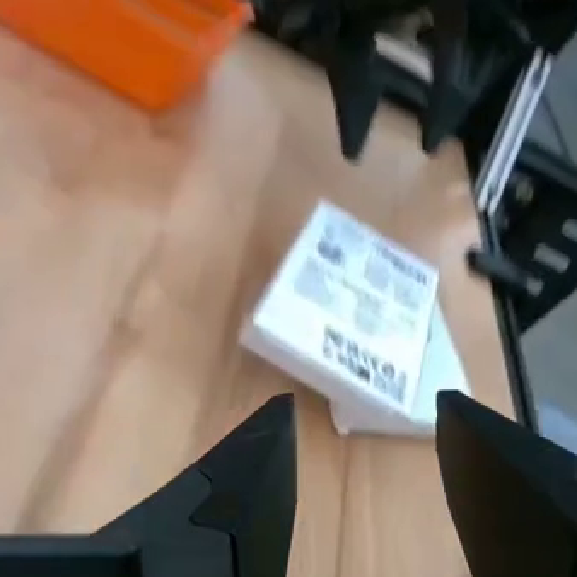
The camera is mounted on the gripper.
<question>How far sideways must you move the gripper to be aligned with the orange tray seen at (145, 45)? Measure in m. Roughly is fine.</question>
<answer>left: 0.11m</answer>
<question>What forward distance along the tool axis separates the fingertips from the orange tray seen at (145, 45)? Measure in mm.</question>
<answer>around 267mm</answer>
